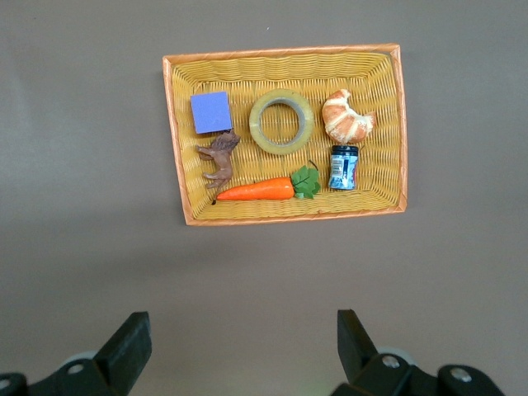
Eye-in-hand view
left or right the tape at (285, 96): right
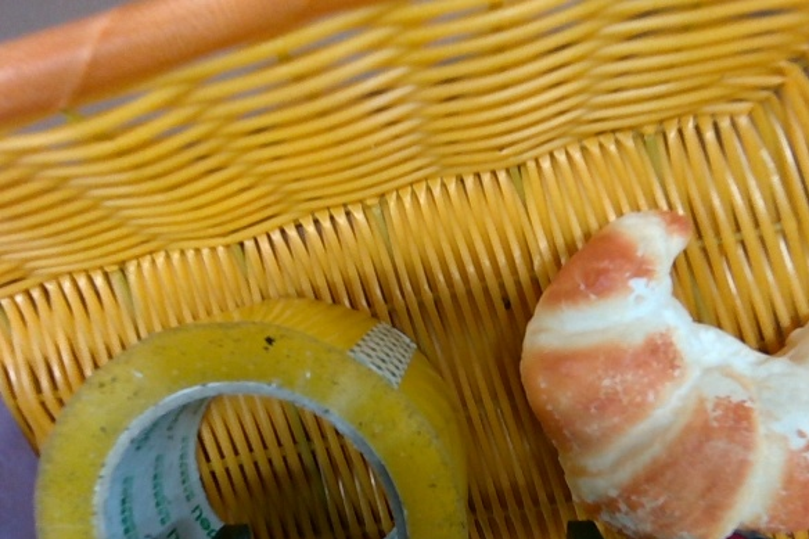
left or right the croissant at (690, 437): right
